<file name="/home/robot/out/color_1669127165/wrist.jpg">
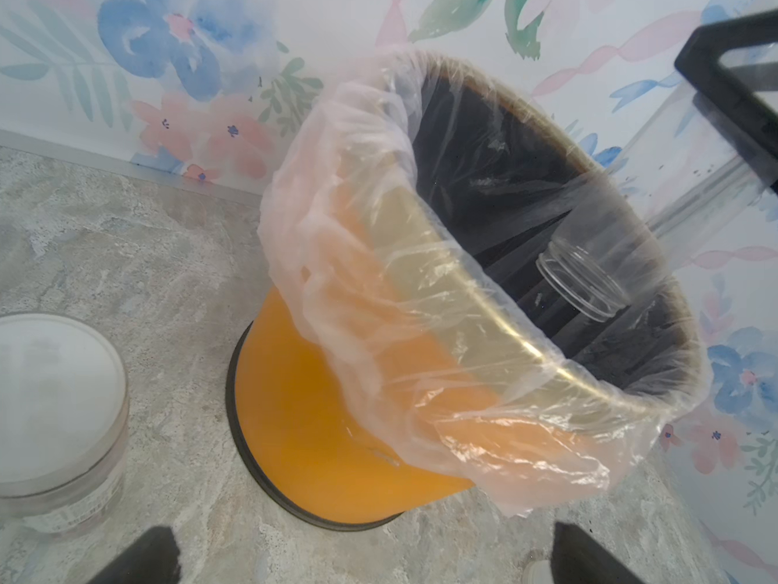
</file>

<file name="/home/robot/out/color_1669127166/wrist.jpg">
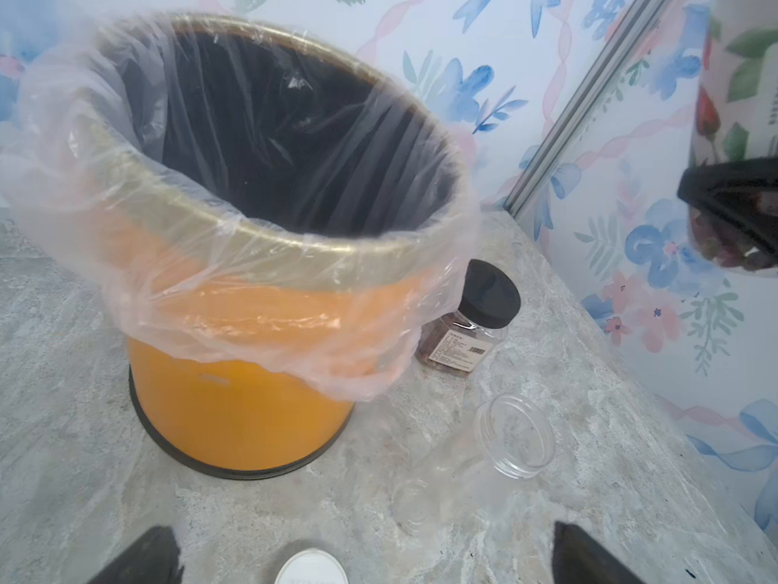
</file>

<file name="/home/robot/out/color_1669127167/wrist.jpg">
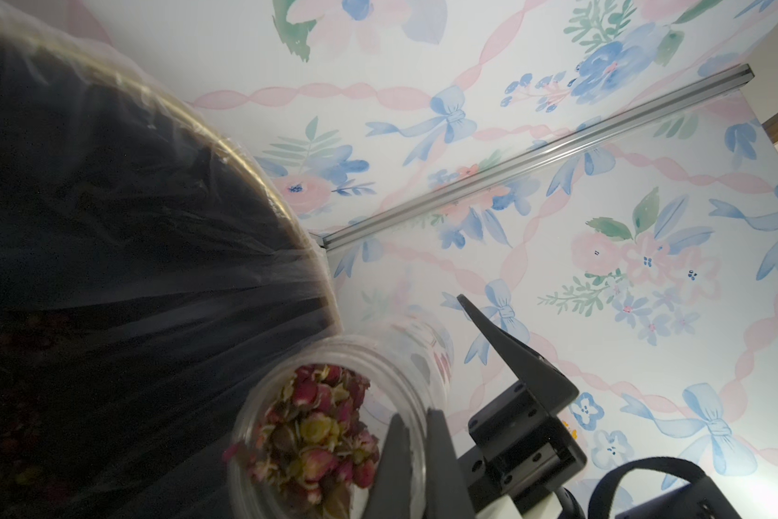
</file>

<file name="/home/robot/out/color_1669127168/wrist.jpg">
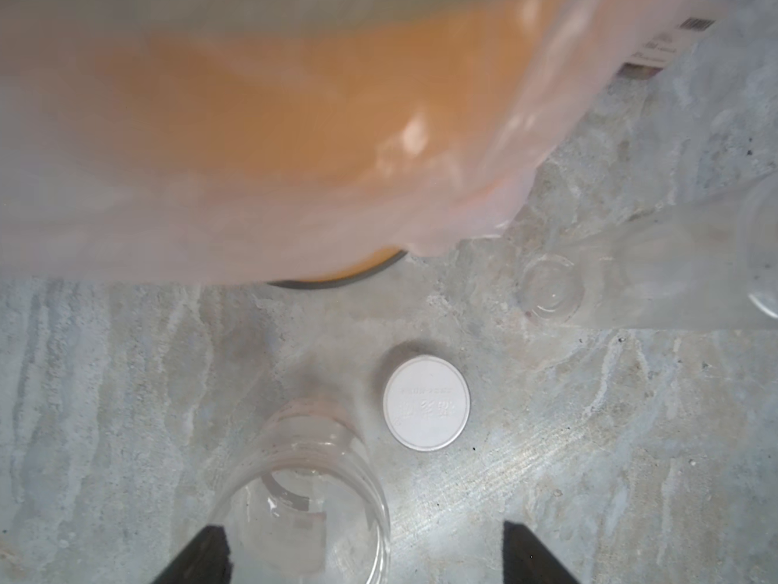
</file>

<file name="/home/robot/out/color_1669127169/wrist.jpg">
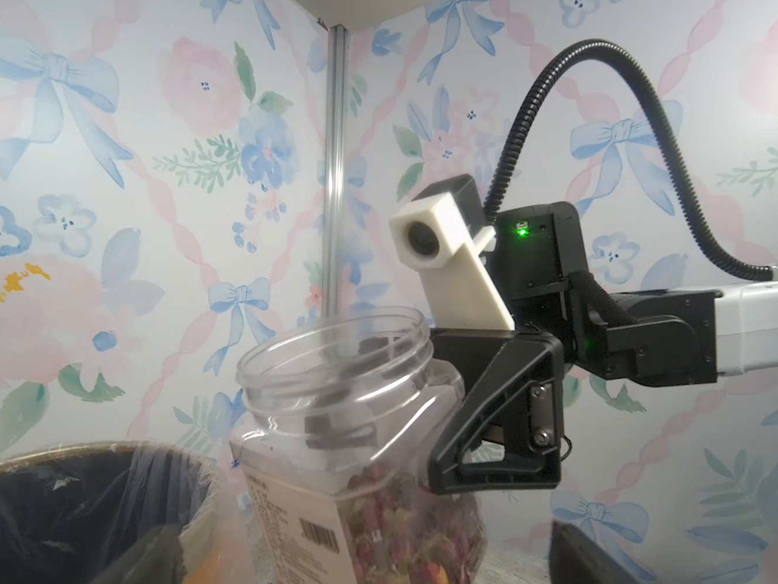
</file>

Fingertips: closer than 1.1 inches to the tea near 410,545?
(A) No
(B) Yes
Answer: A
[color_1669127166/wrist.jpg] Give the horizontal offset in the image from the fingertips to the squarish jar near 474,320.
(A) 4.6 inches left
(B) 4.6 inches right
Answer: B
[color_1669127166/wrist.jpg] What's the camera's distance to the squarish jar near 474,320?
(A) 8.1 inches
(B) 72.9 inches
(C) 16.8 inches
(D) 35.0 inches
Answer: C
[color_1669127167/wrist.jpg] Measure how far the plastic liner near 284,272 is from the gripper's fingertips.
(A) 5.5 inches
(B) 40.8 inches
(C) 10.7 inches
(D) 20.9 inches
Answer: A
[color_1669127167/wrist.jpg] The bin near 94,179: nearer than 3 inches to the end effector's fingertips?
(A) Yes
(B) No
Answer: B
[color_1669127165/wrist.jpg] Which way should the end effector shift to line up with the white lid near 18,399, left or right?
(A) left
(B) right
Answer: A
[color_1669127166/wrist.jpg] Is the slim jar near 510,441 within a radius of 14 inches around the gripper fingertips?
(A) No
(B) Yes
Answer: B
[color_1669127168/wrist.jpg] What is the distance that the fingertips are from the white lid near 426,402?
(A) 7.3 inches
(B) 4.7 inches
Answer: A
